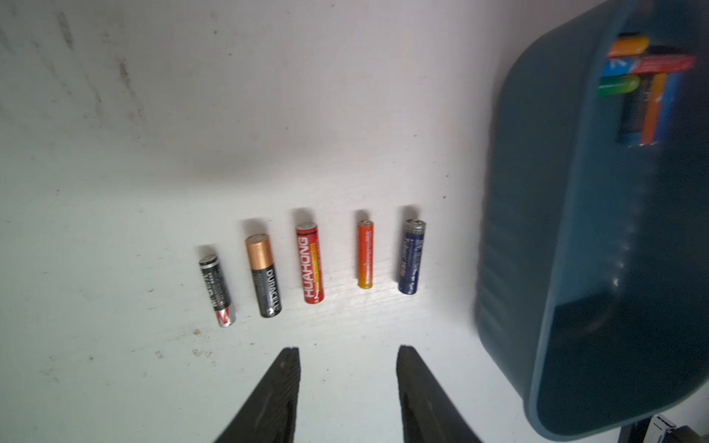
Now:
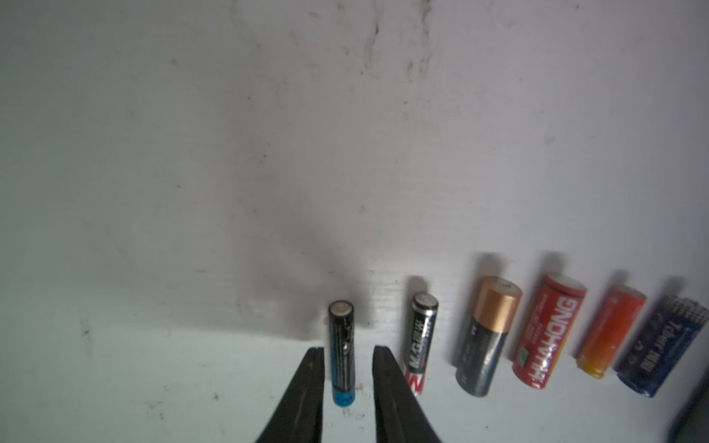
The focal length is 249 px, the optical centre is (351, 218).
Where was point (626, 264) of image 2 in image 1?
[361, 205]
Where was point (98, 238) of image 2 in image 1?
out of view
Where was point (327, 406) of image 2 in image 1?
[179, 350]
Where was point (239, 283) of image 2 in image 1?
[75, 275]
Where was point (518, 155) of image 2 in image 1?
[235, 152]
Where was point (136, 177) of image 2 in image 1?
out of view
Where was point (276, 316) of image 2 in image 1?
[111, 292]
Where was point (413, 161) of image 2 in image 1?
[162, 171]
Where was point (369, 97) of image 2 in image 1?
[113, 140]
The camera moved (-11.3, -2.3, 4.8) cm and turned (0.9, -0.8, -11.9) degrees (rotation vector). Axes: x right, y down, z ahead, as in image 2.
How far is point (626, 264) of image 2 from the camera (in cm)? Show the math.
In image 1: (361, 205)
Lens distortion: small
Without the rotation = (361, 205) rotated by (-0.9, 0.8, 11.9) degrees = (367, 212)
Parallax in x = 367 - 626 = -259 px
Pixels from centre = 367 - 351 = 16 px
Depth = (focal length * move right - pixels from centre * move ahead) / parallax = (249 * (-11.3) - 16 * 4.8) / (-259) = (-2813.7 - 76.8) / (-259) = -2890.5 / (-259) = 11.2 cm
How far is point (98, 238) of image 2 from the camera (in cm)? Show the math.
In image 1: out of view, so can't triangulate
Depth by eye ≈ 8.1 cm
